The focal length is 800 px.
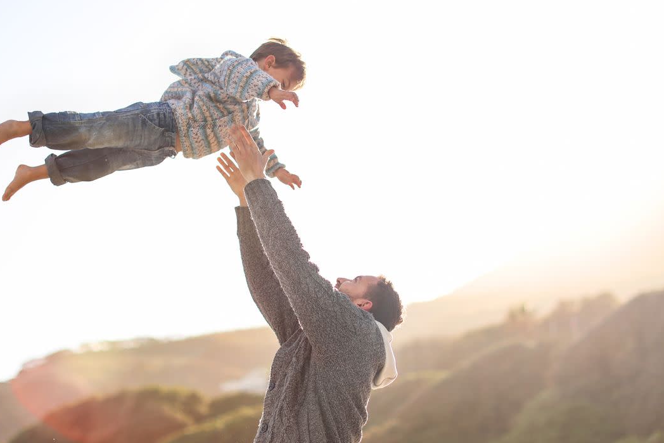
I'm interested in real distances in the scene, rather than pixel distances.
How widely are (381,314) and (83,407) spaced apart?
31.0 ft

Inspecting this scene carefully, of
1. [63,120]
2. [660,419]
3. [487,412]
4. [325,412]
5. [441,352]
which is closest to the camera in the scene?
[325,412]

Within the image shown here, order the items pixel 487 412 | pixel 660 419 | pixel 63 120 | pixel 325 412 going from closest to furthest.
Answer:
pixel 325 412, pixel 63 120, pixel 660 419, pixel 487 412

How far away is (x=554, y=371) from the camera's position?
9.58 meters

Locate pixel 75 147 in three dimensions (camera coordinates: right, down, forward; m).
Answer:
(-0.91, -0.26, 2.82)

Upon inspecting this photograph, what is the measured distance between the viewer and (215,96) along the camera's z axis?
3037 mm

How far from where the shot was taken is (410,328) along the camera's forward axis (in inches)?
487

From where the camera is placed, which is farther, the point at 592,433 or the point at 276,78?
the point at 592,433

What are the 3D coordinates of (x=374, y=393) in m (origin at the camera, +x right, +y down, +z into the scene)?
(0.58, 2.37, 11.02)

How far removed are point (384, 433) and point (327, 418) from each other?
25.6ft

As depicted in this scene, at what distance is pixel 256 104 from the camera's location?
10.7 feet

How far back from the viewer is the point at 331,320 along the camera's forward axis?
214cm

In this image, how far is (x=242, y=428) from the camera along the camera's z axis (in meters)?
10.3

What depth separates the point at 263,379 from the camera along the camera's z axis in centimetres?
1207

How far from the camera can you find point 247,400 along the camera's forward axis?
11.6 meters

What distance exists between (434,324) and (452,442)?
2671mm

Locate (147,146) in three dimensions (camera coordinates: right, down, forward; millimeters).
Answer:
(-683, -278, 2952)

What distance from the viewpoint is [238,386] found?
39.3 feet

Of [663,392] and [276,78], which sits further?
[663,392]

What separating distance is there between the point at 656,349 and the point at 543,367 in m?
1.49

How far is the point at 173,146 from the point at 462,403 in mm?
7647

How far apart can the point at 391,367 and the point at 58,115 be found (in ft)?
4.78

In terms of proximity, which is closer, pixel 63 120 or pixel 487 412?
pixel 63 120
